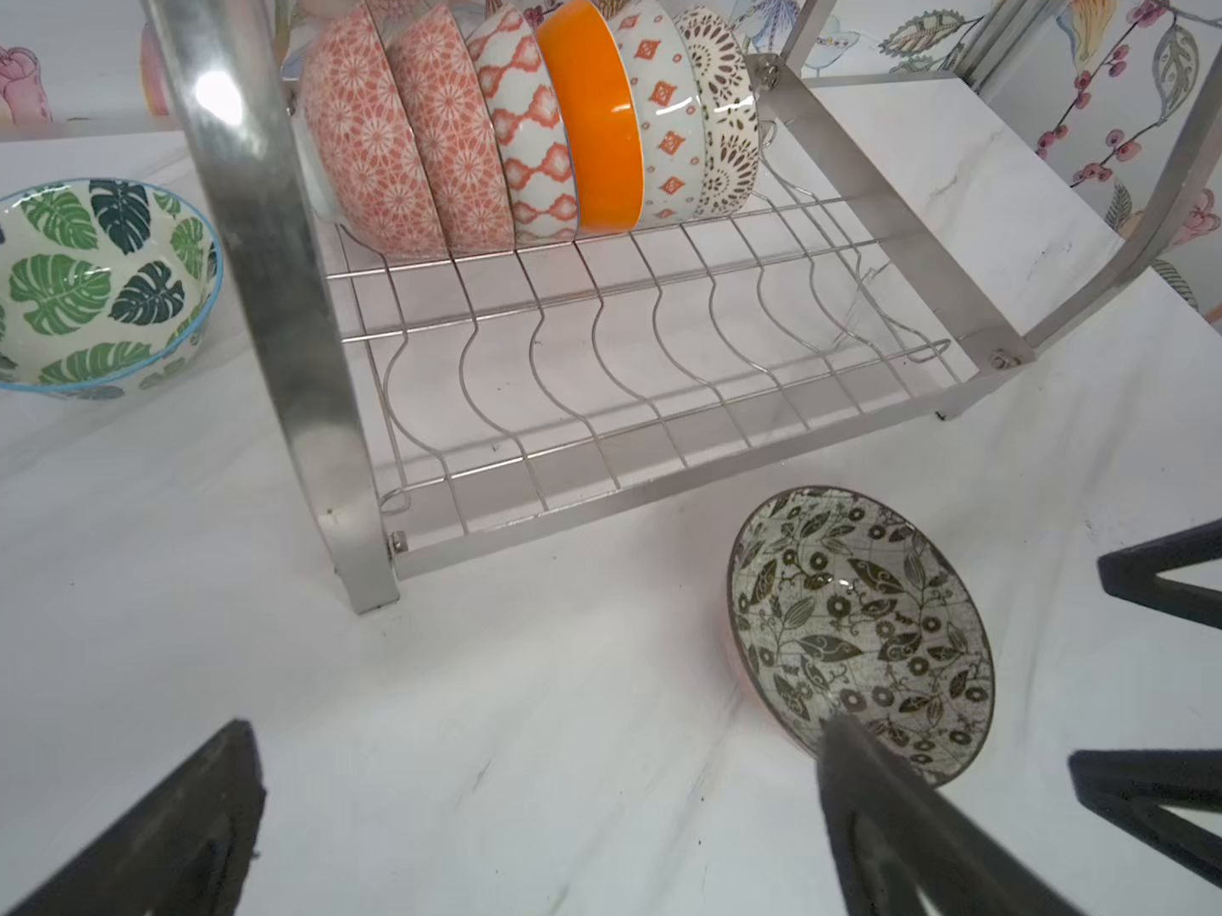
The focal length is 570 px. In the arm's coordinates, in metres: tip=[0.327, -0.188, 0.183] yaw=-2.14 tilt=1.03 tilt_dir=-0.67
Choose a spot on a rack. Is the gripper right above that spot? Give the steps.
Rack: at (256, 287)
Going straight down, the gripper lands at: (476, 783)
Error right in the image ≈ -0.065 m
Error up in the image ≈ 0.088 m
Image right, in the arm's axes = (cos(yaw), sin(yaw)) = (cos(-2.14), sin(-2.14)) = (-0.539, -0.842)
Image up, in the arm's axes = (-sin(yaw), cos(yaw)) = (0.842, -0.539)
Move = error right × image right + error up × image up = -0.065 × (-0.539, -0.842) + 0.088 × (0.842, -0.539) = (0.109, 0.007) m
New position = tip + move = (0.327, -0.188) + (0.109, 0.007) = (0.436, -0.181) m
Length of the move = √(0.109² + 0.007²) = 0.109 m
Lined up (within 0.02 m)? 0.109 ≥ 0.02, so no
